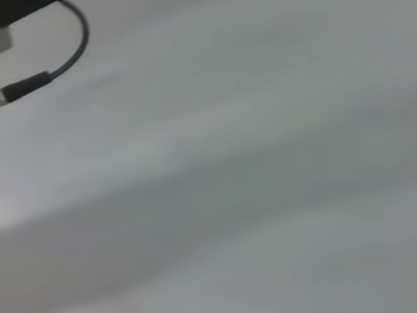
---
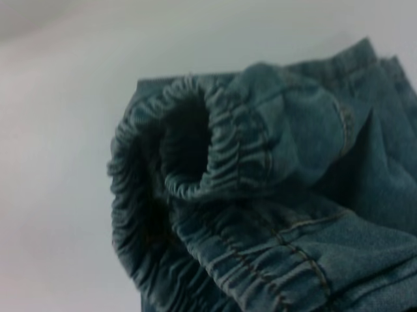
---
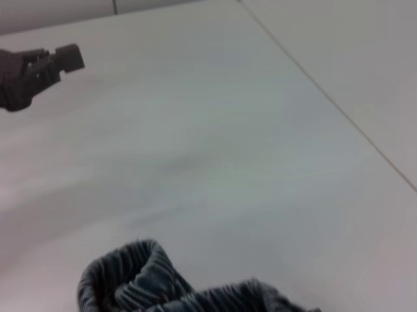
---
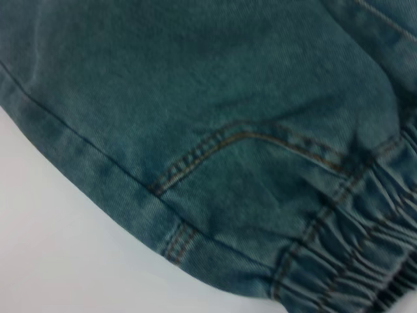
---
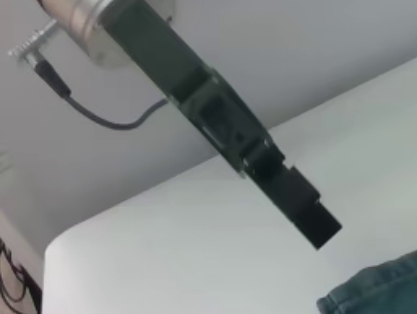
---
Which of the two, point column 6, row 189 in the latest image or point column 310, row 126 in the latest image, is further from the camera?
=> point column 6, row 189 in the latest image
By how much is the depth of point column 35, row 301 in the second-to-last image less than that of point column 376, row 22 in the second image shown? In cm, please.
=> 6.7
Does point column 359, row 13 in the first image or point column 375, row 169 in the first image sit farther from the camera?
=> point column 359, row 13 in the first image
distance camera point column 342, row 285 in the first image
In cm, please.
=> 34.5
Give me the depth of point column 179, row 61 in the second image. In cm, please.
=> 30.1
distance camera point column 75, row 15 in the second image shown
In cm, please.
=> 31.5
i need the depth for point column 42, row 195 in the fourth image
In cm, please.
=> 24.5
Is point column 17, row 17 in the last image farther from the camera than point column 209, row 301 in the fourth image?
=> Yes
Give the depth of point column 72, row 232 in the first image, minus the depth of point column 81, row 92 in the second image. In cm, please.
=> 10.5
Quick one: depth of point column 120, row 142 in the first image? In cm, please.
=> 43.3
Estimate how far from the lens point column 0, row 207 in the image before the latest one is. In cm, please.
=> 25.0
